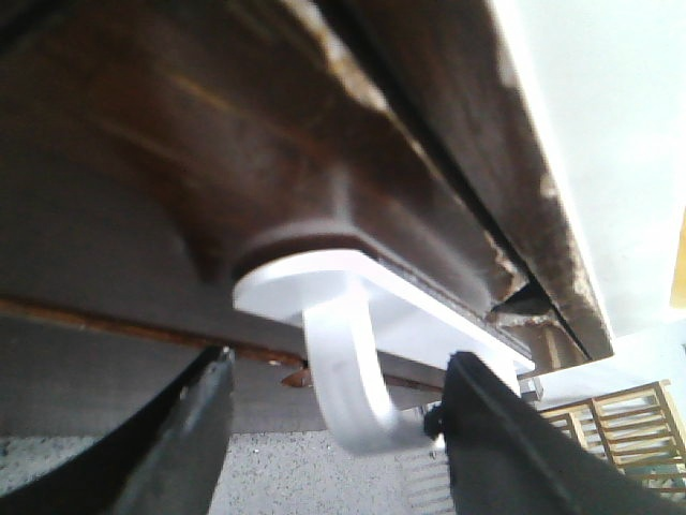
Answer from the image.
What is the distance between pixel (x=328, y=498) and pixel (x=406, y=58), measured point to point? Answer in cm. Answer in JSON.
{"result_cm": 39.8}

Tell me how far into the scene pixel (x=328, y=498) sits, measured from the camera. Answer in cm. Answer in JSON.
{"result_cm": 39.6}

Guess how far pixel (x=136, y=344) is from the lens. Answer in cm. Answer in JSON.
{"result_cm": 12.9}

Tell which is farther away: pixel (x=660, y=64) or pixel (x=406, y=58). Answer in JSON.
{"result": "pixel (x=660, y=64)"}

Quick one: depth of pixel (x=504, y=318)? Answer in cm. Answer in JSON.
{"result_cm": 18.6}

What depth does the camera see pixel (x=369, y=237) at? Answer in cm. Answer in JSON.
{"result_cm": 10.2}

